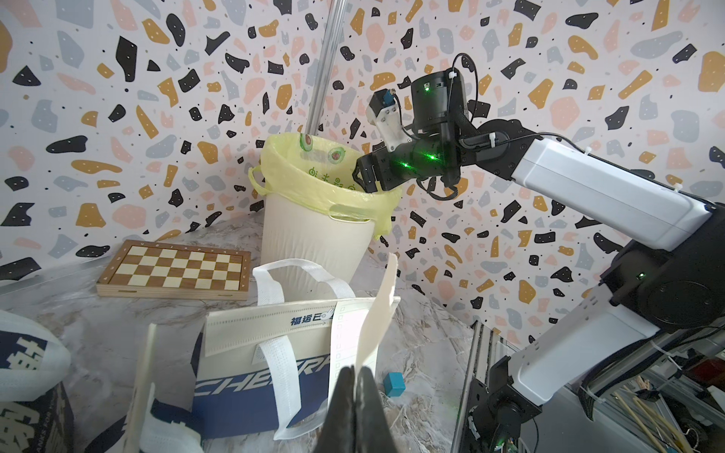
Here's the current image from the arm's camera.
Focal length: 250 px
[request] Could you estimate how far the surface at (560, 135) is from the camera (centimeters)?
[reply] The camera is 55.7 centimeters from the surface at (560, 135).
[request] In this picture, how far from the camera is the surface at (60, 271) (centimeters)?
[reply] Its depth is about 46.3 centimeters.
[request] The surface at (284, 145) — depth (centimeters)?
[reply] I'd say 53.5 centimeters.
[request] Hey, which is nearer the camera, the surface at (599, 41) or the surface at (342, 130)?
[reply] I'd say the surface at (599, 41).
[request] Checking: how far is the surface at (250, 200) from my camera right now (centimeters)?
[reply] Estimated at 80.2 centimeters.
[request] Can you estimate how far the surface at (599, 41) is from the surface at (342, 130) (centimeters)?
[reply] My estimate is 60.5 centimeters.
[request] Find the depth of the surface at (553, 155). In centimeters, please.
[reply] 29.5 centimeters, roughly.
